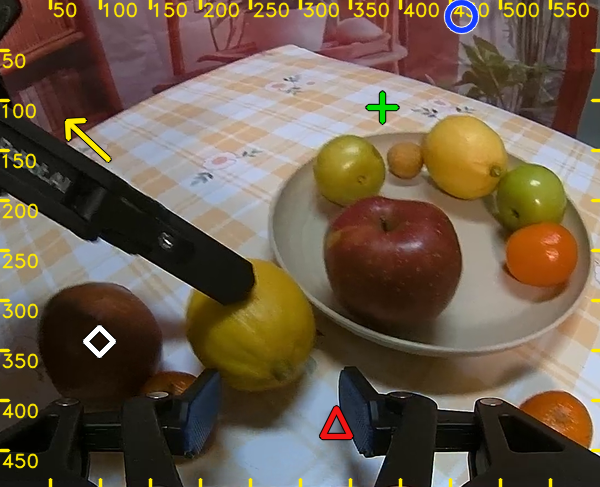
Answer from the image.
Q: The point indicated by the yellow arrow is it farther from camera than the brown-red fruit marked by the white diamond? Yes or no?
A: Yes.
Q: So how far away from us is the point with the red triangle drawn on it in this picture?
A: 6.7 in, roughly.
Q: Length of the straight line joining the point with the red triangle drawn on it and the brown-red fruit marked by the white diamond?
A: My estimate is 4.3 in.
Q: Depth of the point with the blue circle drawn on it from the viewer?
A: Looks like 25.9 in.
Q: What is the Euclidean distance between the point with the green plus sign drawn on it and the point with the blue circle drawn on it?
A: I get 17.8 in.
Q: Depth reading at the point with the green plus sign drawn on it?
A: Approximately 16.0 in.
